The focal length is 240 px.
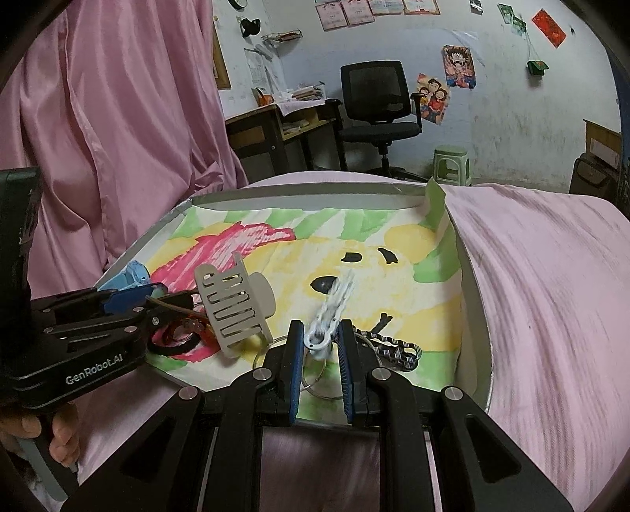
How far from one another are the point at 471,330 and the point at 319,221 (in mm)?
197

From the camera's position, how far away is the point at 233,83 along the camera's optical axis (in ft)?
3.407

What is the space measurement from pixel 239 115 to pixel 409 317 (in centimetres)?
92.6

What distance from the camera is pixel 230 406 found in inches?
2.31

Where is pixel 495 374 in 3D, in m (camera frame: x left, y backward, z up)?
(-0.108, -0.106, -0.066)

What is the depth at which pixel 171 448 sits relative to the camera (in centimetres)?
4.0

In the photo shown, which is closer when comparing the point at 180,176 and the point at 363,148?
the point at 180,176

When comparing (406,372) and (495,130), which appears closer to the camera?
(406,372)

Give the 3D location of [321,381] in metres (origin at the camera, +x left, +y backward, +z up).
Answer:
(-0.003, -0.123, -0.065)

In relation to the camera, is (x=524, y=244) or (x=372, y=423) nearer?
(x=372, y=423)

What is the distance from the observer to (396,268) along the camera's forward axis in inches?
7.56

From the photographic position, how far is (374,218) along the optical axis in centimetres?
25.8

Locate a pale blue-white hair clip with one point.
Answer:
[329,323]

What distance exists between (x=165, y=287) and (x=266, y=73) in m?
1.820

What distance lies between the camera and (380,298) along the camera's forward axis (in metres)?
0.169

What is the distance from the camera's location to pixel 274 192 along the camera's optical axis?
0.306m

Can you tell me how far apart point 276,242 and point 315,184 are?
0.097 metres

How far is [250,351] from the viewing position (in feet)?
0.481

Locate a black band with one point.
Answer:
(173,349)
